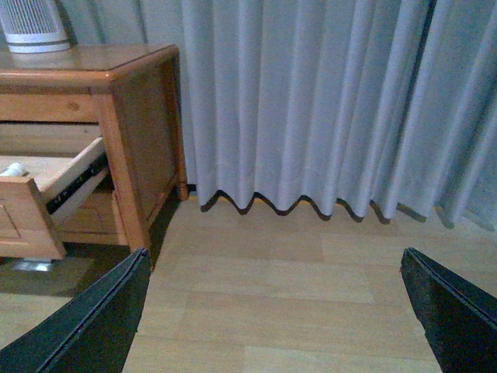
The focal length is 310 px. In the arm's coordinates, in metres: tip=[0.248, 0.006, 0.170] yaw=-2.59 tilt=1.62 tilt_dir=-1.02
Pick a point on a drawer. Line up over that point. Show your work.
Drawer: at (39, 200)
Going straight down, the gripper lands: below the image
Gap right in the image ~ -0.293 m
Gap up in the image ~ 0.278 m
Image right, in the arm's axes = (cos(yaw), sin(yaw)) = (cos(-2.59), sin(-2.59)) = (-0.852, -0.524)
Image up, in the arm's axes = (-sin(yaw), cos(yaw)) = (0.524, -0.852)
Move = gap right * image right + gap up * image up = -0.293 * (-0.852, -0.524) + 0.278 * (0.524, -0.852) = (0.395, -0.083) m
Goal = tip + move = (0.248, 0.006) + (0.395, -0.083) = (0.643, -0.077) m
Length of the move = sqrt(0.395**2 + (-0.083)**2) = 0.404 m
Lined up to begin with (within 0.02 m)? 0.404 >= 0.02, so no
